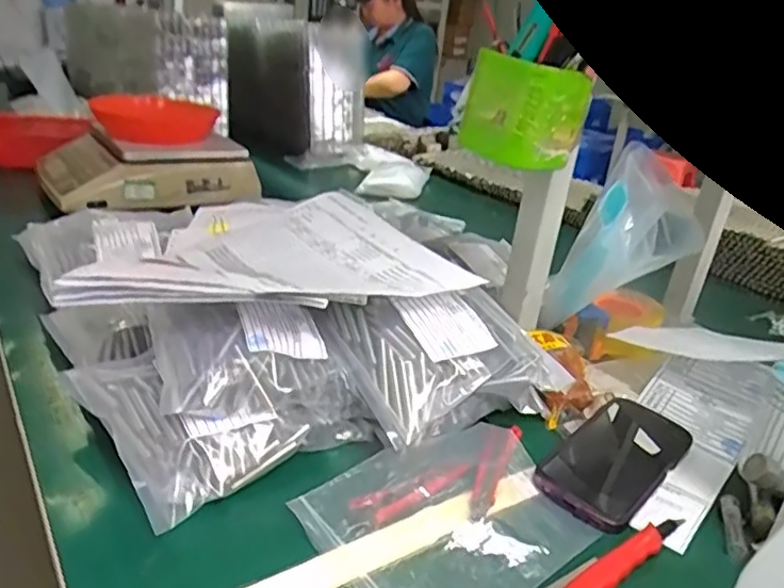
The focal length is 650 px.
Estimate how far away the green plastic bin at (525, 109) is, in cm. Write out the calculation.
Opposite edges: (466, 100), (582, 130)
Physical size ≈ 10.1 cm
Size in the image = sqrt((582 - 466)^2 + (130 - 100)^2) = 120 px
Distance from the camera = focal length * physical size / size in the image = 650 * 10.1 / 120 = 54.7 cm
